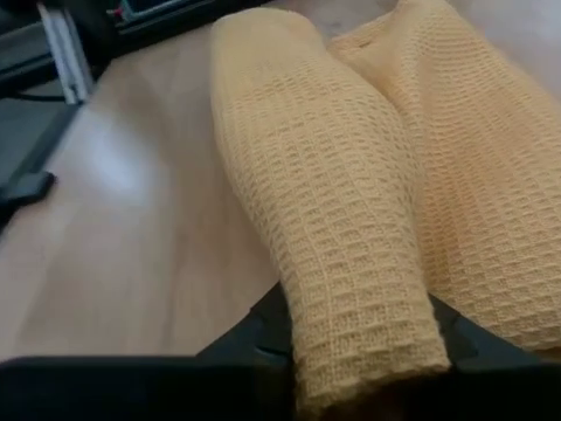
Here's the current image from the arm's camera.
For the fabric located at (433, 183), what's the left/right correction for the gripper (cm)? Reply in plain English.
The horizontal offset in the image from the tool tip to the fabric is 3.3 cm to the right.

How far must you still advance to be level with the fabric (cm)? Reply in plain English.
The remaining forward travel before the fingers are even with the fabric is 3.2 cm.

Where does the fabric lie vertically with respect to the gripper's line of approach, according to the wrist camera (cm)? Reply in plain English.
To bring the jaws onto the fabric vertically in the wrist view, the gripper should travel 1.9 cm up.

